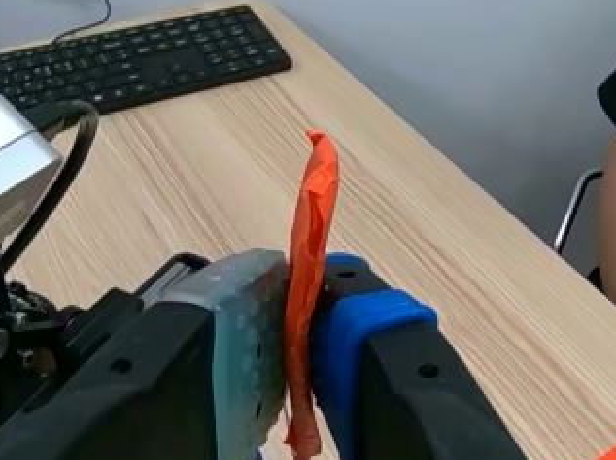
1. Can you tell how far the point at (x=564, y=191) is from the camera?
Maybe 99.1 cm.
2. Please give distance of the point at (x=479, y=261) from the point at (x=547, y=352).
Approximately 9.5 cm.
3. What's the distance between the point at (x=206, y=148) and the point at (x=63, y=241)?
15.4 cm
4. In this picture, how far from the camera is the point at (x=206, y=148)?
Approximately 68.1 cm.
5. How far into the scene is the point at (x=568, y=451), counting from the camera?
45.4 cm, roughly.
